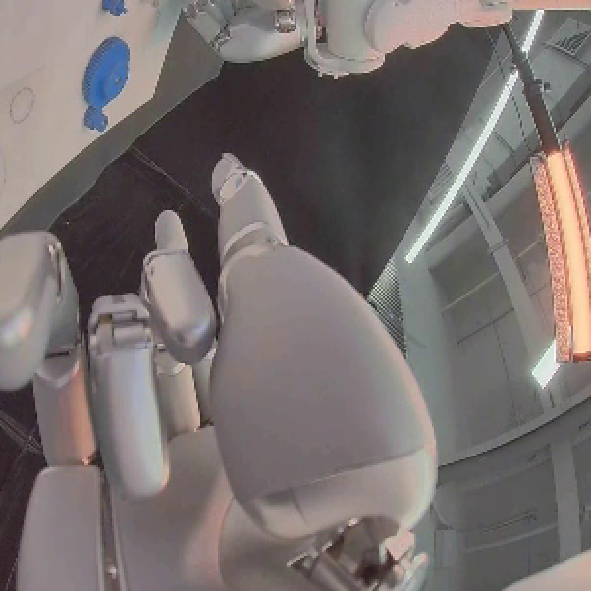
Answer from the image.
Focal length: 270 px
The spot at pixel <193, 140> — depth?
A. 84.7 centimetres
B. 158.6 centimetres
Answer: A
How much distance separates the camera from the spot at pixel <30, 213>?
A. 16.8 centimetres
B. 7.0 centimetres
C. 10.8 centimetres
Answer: A
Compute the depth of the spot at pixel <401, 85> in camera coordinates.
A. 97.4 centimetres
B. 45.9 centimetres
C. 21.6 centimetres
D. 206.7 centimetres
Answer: A
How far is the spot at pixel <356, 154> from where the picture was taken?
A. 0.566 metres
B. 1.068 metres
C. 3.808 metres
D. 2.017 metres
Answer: B
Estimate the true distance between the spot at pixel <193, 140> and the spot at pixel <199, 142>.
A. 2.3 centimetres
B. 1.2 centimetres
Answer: A
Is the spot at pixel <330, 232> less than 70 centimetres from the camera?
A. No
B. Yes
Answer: A
